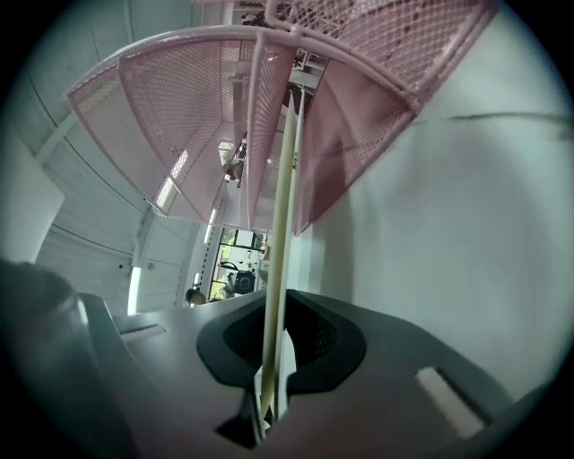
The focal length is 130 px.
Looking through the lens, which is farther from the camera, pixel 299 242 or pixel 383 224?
pixel 299 242

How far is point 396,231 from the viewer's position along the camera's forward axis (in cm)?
6.4

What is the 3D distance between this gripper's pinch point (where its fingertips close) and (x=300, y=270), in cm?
11.8

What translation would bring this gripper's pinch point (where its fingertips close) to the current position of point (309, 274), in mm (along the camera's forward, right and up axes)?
(74, 37, -14)

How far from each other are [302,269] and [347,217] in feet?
0.42

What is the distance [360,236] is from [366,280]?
32 millimetres

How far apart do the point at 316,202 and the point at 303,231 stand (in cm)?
6.6

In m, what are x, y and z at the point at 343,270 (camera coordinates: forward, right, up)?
(0.109, 0.047, -0.038)

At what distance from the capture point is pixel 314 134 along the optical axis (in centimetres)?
21.2

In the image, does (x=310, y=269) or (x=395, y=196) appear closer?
(x=395, y=196)

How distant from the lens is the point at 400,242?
0.200ft

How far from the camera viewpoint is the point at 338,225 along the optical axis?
0.419 feet

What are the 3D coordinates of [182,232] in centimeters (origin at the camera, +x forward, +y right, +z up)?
(306.2, -279.9, -17.4)

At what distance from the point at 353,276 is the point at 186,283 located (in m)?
4.53

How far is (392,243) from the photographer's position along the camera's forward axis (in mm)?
66

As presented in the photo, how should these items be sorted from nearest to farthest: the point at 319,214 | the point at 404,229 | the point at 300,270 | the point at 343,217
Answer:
the point at 404,229 → the point at 343,217 → the point at 319,214 → the point at 300,270

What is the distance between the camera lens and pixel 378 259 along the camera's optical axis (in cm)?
7.5

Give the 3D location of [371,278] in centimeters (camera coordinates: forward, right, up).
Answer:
(7.7, 5.4, -3.4)

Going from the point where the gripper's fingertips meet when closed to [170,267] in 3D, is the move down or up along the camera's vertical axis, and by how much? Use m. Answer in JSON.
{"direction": "down", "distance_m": 0.965}

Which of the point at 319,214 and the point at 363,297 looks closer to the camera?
the point at 363,297

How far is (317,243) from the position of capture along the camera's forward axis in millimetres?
173

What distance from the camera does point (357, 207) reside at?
102 mm

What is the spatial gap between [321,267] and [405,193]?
0.12m

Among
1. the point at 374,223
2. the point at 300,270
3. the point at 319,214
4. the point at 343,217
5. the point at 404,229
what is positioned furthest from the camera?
the point at 300,270

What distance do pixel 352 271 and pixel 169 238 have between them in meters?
3.67

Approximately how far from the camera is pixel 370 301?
8.9 centimetres

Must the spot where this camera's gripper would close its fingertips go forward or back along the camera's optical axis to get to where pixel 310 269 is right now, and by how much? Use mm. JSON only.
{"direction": "forward", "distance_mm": 72}
